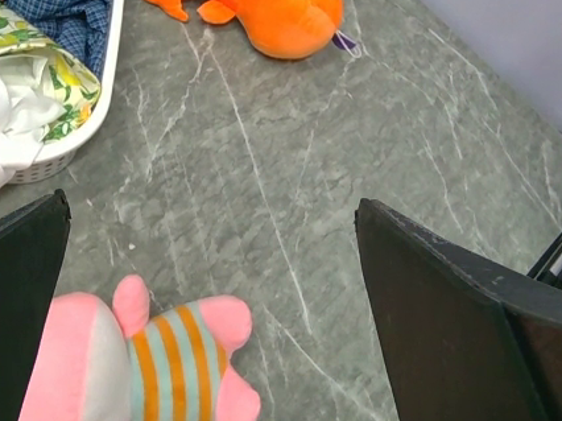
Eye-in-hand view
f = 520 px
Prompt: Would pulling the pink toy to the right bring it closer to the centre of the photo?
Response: yes

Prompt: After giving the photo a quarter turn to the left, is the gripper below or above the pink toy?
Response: above

